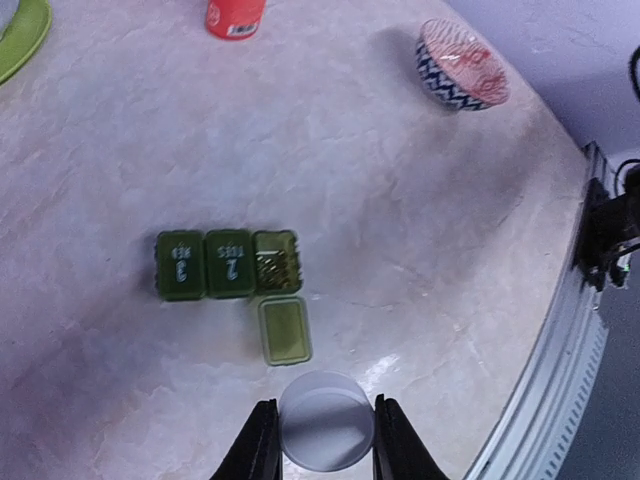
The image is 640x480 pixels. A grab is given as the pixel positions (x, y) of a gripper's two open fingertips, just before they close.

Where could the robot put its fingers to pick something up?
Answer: [[239, 339], [247, 222]]

